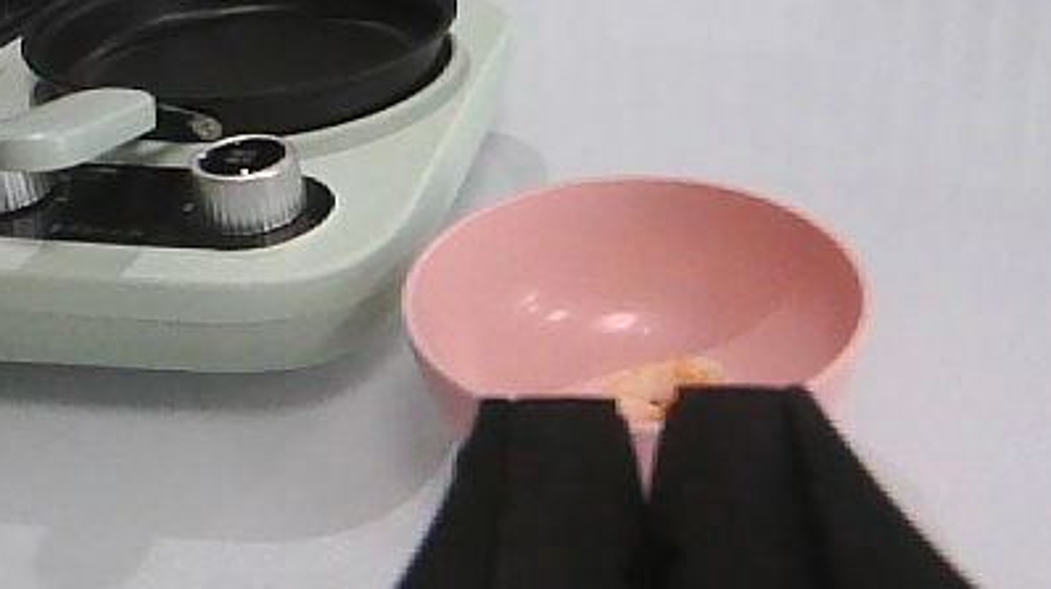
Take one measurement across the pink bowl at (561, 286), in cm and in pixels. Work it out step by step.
Physical span: about 13.1 cm
Edge pixels: (405, 311), (861, 282)
Span in pixels = sqrt((861 - 405)^2 + (311 - 282)^2) = 457 px
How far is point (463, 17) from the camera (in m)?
0.57
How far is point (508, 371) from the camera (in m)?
0.40
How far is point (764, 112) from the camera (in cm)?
62.0
